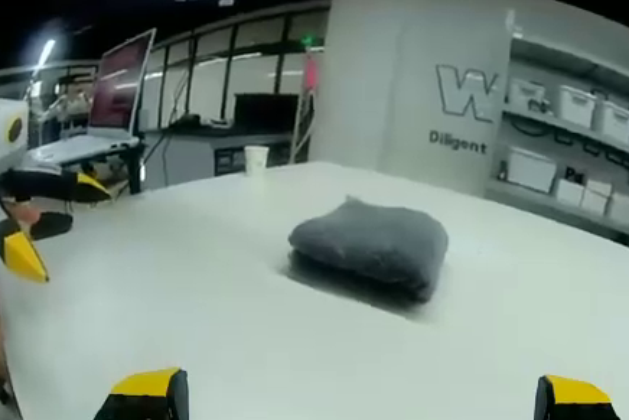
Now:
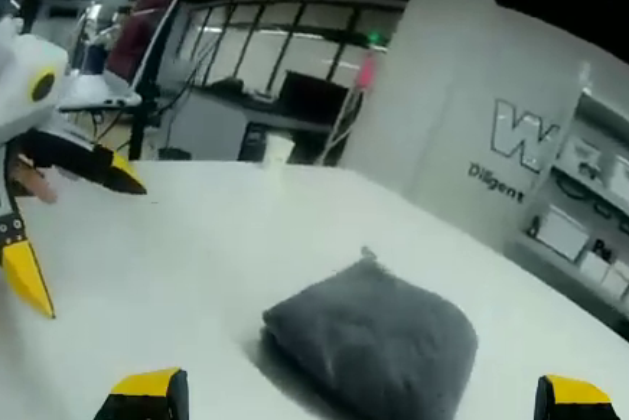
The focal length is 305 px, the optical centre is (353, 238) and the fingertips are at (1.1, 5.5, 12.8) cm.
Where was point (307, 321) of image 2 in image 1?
[317, 232]
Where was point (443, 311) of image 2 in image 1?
[418, 217]
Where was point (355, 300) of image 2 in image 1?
[349, 220]
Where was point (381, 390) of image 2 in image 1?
[379, 257]
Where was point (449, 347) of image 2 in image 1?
[426, 233]
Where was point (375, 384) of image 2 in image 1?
[374, 255]
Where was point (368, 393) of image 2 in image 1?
[371, 264]
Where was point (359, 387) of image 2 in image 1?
[363, 262]
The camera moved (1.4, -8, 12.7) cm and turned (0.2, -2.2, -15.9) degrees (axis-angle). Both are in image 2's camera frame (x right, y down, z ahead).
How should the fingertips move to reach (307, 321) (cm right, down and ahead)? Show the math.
In image 1: (317, 232)
Lens distortion: small
Corrected for the turn = (317, 232) rotated by (-0.2, 2.2, 15.9) degrees = (332, 225)
Shift in y = 225 − 321 = -96 px
Pixels from centre = 225 − 238 = -13 px
Depth = (focal length × move down − pixels from centre × move ahead) ÷ shift = (305 × (-8) − (-13) × 12.7) ÷ (-96) = (-2440 − (-165.1)) ÷ (-96) = -2274.9 ÷ (-96) = 23.7 cm
Right of the camera ≈ -3.8 cm
Down from the camera ≈ 6.7 cm
From the fingertips = (right, down, depth) − fingertips = (-3.8, 6.7, 23.7) − (1.1, 5.5, 12.8) = (-4.9, 1.2, 10.9) cm
Between the fingers? no
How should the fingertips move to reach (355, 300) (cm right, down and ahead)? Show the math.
In image 1: (349, 220)
Lens distortion: small
Corrected for the turn = (349, 220) rotated by (-0.2, 2.2, 15.9) degrees = (366, 222)
Shift in y = 222 − 300 = -78 px
Pixels from centre = 222 − 238 = -16 px
Depth = (focal length × move down − pixels from centre × move ahead) ÷ shift = (305 × (-8) − (-16) × 12.7) ÷ (-78) = (-2440 − (-203.2)) ÷ (-78) = -2236.8 ÷ (-78) = 28.7 cm
Right of the camera ≈ 0.2 cm
Down from the camera ≈ 6.0 cm
From the fingertips = (right, down, depth) − fingertips = (0.2, 6.0, 28.7) − (1.1, 5.5, 12.8) = (-0.9, 0.5, 15.9) cm
Between the fingers? no
